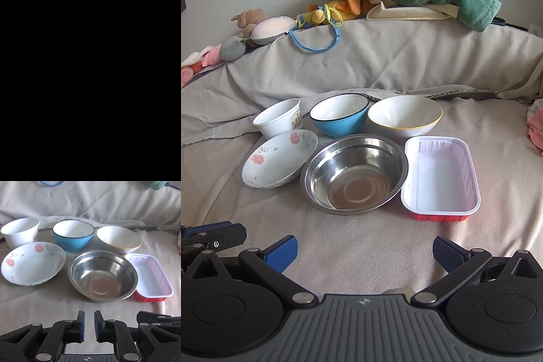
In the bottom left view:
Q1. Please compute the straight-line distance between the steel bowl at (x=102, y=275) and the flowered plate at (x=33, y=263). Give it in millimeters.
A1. 211 mm

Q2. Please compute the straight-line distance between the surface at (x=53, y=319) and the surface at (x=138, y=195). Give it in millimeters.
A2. 709 mm

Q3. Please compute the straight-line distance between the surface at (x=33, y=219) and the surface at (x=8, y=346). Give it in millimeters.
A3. 546 mm

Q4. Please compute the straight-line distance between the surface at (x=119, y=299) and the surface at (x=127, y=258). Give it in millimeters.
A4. 184 mm

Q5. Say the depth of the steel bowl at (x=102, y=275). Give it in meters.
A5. 0.416 m

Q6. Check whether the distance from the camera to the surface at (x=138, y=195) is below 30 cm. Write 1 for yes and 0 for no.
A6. 0

